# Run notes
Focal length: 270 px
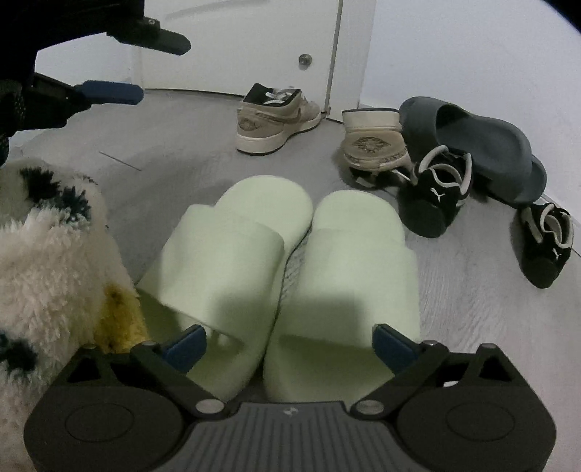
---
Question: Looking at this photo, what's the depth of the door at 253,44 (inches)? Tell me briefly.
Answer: 20 inches from the camera.

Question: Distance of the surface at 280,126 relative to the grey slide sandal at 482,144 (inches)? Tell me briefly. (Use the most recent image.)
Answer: Straight line: 13 inches.

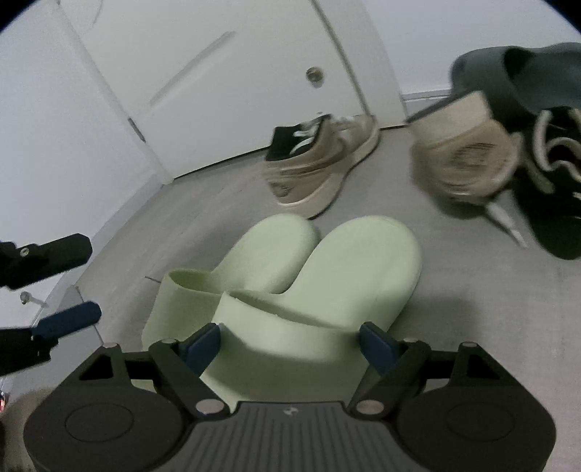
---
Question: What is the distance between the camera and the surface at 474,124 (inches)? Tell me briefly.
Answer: 5 inches from the camera.

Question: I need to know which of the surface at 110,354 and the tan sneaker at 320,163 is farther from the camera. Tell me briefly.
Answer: That would be the tan sneaker at 320,163.

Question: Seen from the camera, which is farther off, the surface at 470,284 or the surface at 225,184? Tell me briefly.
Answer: It's the surface at 225,184.

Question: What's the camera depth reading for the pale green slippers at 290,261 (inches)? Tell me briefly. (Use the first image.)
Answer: About 10 inches.

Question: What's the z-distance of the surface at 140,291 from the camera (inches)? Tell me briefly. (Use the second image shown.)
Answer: I'd estimate 17 inches.

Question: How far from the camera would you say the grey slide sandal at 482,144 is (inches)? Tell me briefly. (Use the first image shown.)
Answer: The depth is 12 inches.

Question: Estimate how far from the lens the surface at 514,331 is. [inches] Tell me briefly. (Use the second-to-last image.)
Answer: About 9 inches from the camera.

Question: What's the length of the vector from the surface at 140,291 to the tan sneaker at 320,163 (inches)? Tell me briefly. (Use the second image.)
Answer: Close to 15 inches.

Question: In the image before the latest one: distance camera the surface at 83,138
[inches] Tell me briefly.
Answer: I'd say 19 inches.

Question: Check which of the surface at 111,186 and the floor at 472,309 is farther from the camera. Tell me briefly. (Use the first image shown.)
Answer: The surface at 111,186 is the farther one.

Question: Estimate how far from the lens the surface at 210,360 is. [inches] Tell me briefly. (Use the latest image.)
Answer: It's 4 inches away.

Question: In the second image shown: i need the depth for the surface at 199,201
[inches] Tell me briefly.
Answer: The surface at 199,201 sits about 24 inches away.

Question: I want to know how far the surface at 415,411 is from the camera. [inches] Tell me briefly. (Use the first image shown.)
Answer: The depth is 2 inches.

